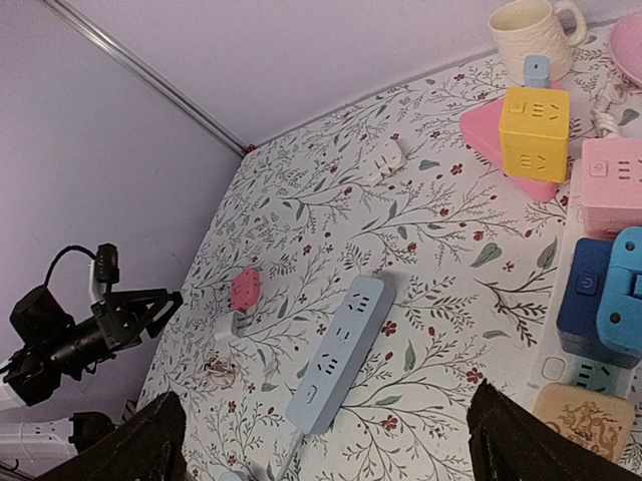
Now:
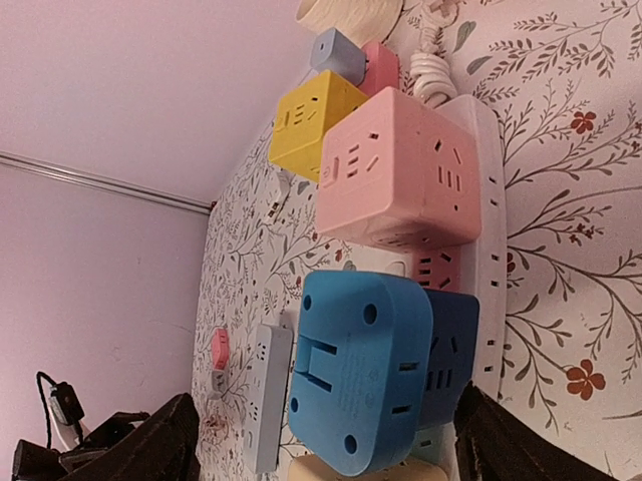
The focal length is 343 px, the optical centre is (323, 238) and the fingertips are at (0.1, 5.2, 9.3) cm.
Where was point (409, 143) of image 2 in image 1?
out of view
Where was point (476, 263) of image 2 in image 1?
out of view
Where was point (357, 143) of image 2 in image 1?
[627, 160]
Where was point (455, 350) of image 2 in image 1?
out of view
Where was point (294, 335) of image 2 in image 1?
[398, 295]
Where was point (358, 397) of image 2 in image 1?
out of view
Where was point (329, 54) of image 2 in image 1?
[546, 76]
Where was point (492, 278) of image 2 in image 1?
out of view
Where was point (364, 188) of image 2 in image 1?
[637, 191]
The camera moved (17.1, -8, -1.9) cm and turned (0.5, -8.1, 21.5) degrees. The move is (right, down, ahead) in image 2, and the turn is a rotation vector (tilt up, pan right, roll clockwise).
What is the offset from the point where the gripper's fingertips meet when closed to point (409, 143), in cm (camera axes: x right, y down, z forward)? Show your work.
In image 1: out of view, so can't triangulate
Estimated depth ≈ 13.3 cm
Right of the camera ≈ 3.5 cm
Down from the camera ≈ -3.9 cm
From the fingertips = (right, down, depth) − fingertips = (3.5, -3.9, 13.3) − (0.1, 5.2, 9.3) = (3.4, -9.1, 4.0) cm
Would closing now pinch that exact spot? no
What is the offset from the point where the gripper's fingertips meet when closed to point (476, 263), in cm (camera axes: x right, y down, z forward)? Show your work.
In image 1: out of view, so can't triangulate
Estimated depth ≈ 14.8 cm
Right of the camera ≈ 7.1 cm
Down from the camera ≈ 1.1 cm
From the fingertips = (right, down, depth) − fingertips = (7.1, 1.1, 14.8) − (0.1, 5.2, 9.3) = (7.0, -4.1, 5.5) cm
Would closing now pinch that exact spot? no
